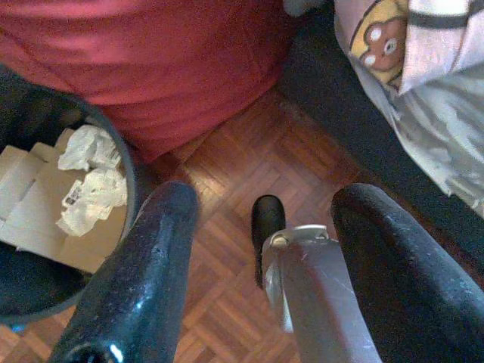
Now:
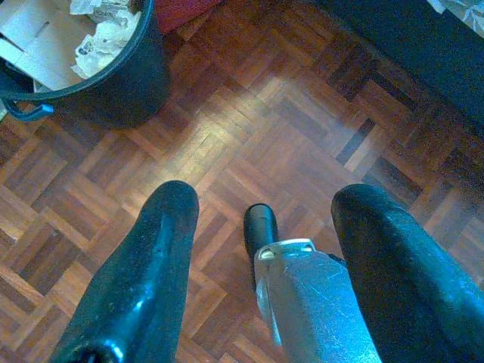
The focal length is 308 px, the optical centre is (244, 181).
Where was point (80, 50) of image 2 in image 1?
[67, 199]
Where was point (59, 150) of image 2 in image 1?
hidden
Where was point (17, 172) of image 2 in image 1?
hidden
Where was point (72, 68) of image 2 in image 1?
[57, 223]
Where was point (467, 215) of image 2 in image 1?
out of view
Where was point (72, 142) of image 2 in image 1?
hidden
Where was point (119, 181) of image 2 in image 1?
hidden
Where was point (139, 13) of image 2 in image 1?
[128, 175]
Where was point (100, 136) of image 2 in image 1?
hidden
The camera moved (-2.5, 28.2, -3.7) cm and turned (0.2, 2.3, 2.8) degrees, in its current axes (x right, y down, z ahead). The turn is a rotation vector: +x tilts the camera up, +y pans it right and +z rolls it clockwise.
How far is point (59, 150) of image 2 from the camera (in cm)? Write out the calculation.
Same point in image 1: hidden, so can't triangulate
Estimated depth: about 66.0 cm
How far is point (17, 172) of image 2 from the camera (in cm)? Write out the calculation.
Same point in image 1: hidden, so can't triangulate
Estimated depth: about 65.6 cm
